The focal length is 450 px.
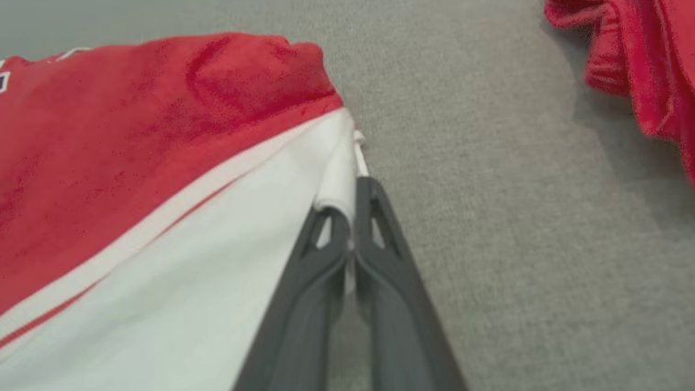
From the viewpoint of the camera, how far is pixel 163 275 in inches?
5.41

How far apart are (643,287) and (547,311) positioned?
0.029 meters

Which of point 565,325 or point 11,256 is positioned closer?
point 565,325

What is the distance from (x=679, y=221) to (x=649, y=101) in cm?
3.9

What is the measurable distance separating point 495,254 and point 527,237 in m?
0.013

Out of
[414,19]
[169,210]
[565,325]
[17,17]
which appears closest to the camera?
[565,325]

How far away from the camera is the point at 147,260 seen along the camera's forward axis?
5.56 inches

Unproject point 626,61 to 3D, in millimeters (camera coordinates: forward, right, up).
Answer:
(144, 93, 45)

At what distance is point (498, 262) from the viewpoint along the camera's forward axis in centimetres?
13.8

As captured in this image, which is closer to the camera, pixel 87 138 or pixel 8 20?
pixel 87 138

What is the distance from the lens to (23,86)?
17.9 centimetres

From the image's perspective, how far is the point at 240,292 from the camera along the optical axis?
13.1 cm

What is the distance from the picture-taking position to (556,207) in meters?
0.147

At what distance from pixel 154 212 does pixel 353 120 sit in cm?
7.9

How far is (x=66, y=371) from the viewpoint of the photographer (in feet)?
0.417

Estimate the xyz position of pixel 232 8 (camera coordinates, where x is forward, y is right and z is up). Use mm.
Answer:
(308, -81, 131)

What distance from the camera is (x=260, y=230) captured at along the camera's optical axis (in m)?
0.139

